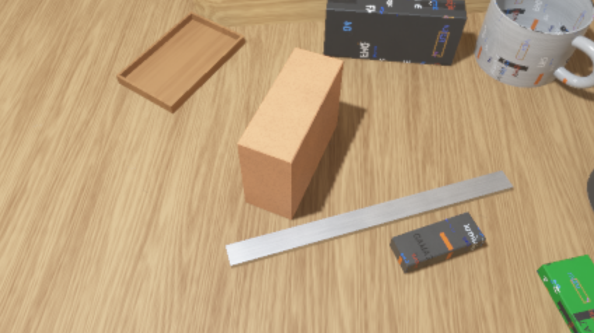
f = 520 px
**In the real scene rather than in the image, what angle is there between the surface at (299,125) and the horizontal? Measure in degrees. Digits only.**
1

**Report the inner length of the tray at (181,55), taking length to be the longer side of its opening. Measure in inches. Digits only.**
4

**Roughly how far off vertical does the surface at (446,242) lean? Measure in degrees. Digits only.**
89

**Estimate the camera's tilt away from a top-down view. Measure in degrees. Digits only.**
34

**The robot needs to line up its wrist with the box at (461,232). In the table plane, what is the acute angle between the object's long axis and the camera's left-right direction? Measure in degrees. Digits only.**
21

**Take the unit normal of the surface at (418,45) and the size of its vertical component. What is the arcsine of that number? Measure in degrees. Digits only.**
0

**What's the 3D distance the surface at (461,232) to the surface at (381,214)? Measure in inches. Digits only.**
2

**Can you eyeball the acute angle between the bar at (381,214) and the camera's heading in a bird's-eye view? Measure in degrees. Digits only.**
72

